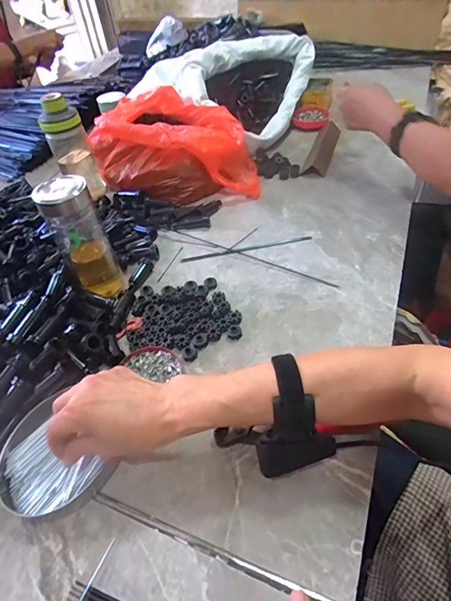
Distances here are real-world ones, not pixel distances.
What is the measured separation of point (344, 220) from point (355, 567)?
495 mm

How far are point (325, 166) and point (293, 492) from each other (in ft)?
2.00

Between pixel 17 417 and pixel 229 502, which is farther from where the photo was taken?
pixel 17 417

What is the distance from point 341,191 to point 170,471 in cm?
56.7

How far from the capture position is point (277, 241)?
0.63m

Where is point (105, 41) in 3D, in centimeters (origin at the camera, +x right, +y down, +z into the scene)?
(-75.4, -163.5, 238.8)

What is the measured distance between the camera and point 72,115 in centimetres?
66.8

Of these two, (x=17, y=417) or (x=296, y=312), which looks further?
(x=296, y=312)

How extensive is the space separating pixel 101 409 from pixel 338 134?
30.54 inches

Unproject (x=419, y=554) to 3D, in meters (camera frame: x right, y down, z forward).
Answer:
(0.231, 0.301, 0.460)

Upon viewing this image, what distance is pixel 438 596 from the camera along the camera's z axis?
1.452 ft

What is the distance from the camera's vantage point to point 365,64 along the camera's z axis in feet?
3.77

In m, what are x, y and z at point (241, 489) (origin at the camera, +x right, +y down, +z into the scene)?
(0.016, 0.182, 0.375)

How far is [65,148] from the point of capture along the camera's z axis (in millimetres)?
710

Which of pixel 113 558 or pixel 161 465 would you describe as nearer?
pixel 113 558

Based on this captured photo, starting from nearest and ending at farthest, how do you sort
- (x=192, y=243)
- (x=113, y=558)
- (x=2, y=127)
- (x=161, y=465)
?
(x=113, y=558) < (x=161, y=465) < (x=192, y=243) < (x=2, y=127)

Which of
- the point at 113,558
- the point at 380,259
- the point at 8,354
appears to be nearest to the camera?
the point at 113,558

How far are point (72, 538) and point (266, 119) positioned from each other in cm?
85.8

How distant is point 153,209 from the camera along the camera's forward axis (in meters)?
0.69

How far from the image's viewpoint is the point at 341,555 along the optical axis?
0.33 m

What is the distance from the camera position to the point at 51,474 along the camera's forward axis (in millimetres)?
387

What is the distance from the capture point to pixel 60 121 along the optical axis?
657mm

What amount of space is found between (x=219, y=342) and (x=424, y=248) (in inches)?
24.30
